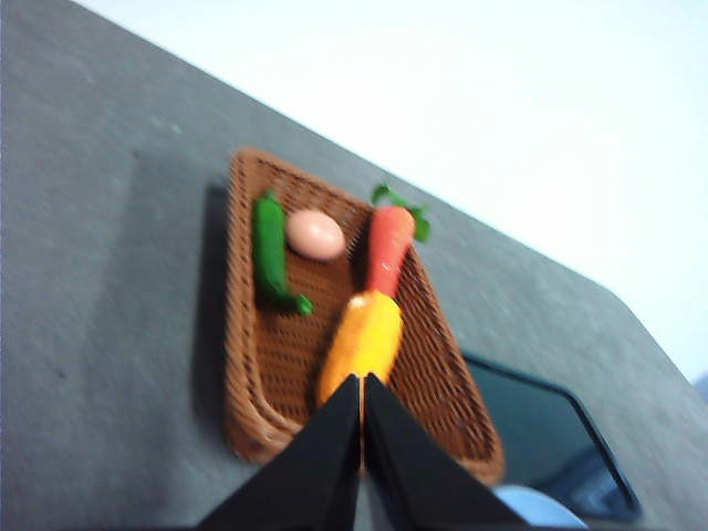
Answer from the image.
The left/right displacement of the brown wicker basket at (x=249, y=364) relative to the tool tip is 0.059m left.
The along-axis distance from the fingertips to the peach-coloured egg works out to 0.325m.
The peach-coloured egg is positioned to the gripper's left.
Ignoring sideways offset, the carrot is ahead of the fingertips along the tool axis by 0.339m.
The straight-line distance between the gripper tips and the orange-yellow corn is 0.223m.
Along where the gripper points, the separation between its tips and the green pepper is 0.268m.
